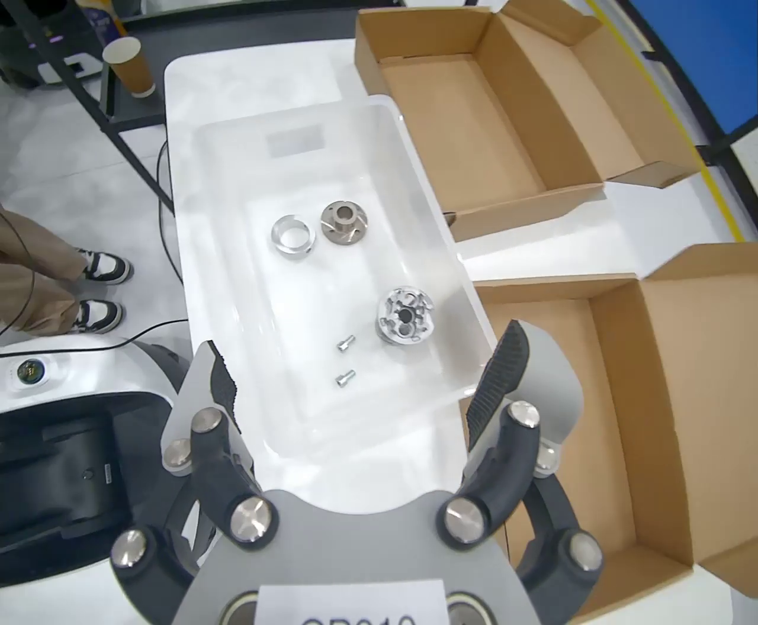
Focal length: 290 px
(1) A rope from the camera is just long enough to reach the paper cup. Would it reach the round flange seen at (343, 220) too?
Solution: yes
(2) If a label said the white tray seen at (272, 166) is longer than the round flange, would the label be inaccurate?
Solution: no
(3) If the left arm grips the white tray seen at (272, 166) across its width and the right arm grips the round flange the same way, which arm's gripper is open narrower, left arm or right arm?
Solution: right arm
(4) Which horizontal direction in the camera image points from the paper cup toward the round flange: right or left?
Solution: right
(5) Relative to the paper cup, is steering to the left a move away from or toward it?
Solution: toward
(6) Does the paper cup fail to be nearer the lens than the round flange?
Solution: yes
